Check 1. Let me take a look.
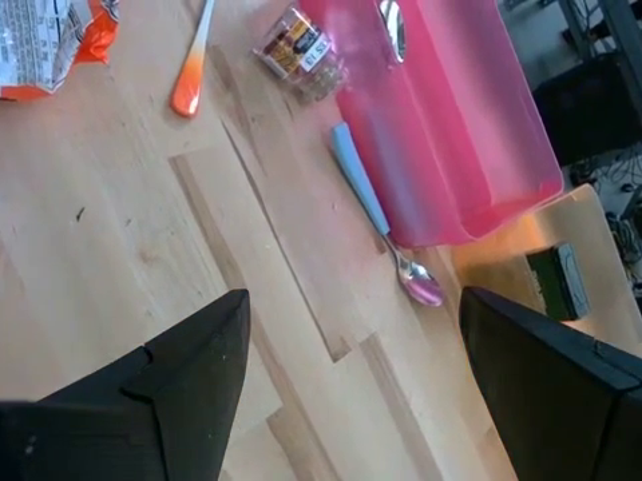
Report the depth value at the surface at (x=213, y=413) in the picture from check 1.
8.0 cm

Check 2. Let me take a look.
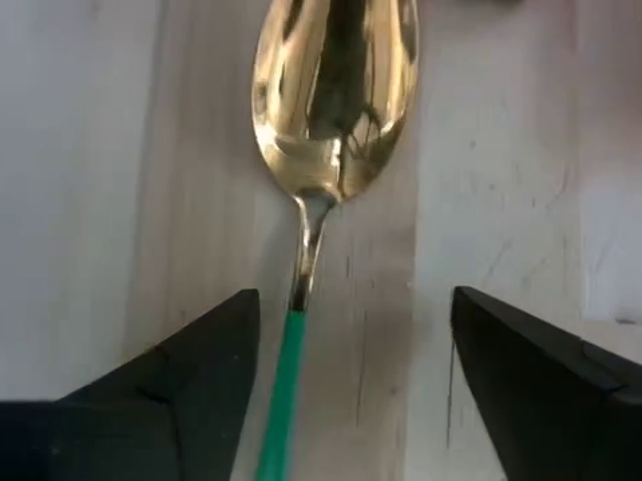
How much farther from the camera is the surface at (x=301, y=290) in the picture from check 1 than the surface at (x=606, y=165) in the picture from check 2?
15.5 cm

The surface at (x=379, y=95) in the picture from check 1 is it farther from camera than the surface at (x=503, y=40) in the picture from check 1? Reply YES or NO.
NO

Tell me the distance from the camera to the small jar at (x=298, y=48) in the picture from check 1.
27.5 cm

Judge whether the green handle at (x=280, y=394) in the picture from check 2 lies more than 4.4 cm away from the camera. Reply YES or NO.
YES

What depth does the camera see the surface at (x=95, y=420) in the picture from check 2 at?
4.3 cm

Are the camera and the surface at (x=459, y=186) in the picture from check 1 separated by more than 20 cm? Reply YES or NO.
YES

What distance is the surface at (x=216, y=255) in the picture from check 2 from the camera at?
11.5 cm

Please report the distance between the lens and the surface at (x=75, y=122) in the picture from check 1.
21.7 cm

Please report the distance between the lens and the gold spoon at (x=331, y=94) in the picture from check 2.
10.8 cm

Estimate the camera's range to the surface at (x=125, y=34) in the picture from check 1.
24.4 cm

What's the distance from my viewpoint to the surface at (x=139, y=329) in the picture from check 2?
11.2 cm

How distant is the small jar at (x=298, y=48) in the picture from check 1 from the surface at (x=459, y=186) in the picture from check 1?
21.5 cm

